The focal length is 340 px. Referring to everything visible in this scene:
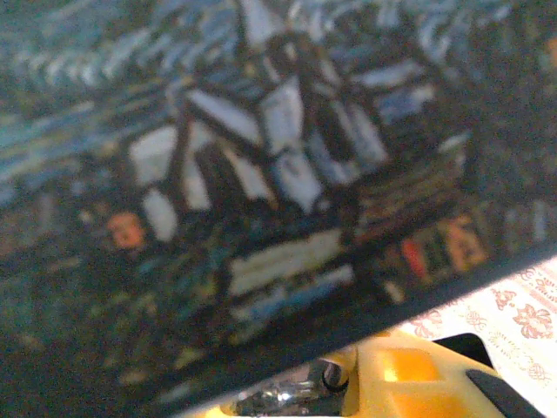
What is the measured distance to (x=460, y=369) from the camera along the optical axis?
6.3 centimetres

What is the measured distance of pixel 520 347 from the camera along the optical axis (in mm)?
652

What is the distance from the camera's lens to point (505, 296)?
67.9 centimetres

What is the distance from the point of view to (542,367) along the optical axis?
2.096 ft

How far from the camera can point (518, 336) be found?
0.658 m
